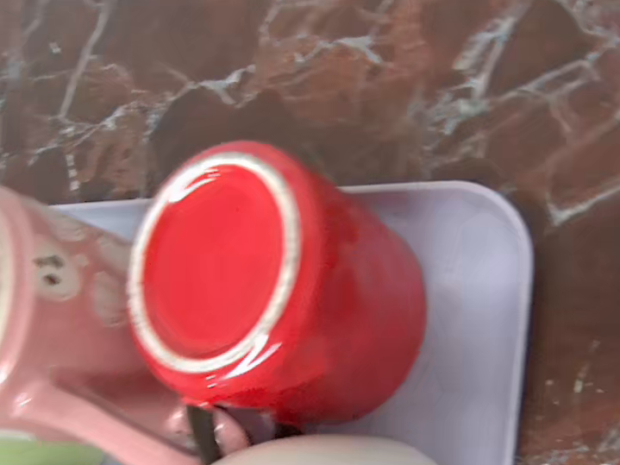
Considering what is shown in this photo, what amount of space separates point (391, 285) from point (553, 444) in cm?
8.0

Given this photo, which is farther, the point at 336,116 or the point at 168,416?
the point at 336,116

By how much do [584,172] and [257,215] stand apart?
5.08 inches

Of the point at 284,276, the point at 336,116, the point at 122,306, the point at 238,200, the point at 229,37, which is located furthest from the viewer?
the point at 229,37

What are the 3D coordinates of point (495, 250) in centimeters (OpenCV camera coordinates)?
(7.4, 0.8, 23.0)

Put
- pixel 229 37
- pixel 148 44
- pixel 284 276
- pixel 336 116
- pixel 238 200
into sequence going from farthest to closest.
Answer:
pixel 148 44 → pixel 229 37 → pixel 336 116 → pixel 238 200 → pixel 284 276

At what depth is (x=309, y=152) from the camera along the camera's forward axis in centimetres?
29.9

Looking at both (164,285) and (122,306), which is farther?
(122,306)

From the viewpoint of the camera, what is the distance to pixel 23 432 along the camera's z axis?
207mm

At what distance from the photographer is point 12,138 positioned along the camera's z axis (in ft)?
1.45

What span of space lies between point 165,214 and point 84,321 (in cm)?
4.5

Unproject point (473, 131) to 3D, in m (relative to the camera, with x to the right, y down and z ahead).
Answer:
(0.070, -0.038, 0.257)

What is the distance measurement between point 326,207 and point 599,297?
4.27 inches

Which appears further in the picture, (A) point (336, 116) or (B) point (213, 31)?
(B) point (213, 31)

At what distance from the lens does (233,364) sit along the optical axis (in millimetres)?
174

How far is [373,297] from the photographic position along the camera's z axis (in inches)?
7.78

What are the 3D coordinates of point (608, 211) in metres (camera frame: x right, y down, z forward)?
(0.112, -0.006, 0.217)

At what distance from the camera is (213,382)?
178mm

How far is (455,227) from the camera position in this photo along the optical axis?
0.24 meters

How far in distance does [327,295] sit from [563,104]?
0.13 metres

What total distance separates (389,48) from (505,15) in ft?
0.18

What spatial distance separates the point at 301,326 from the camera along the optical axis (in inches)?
6.70

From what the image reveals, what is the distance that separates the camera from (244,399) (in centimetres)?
18.6
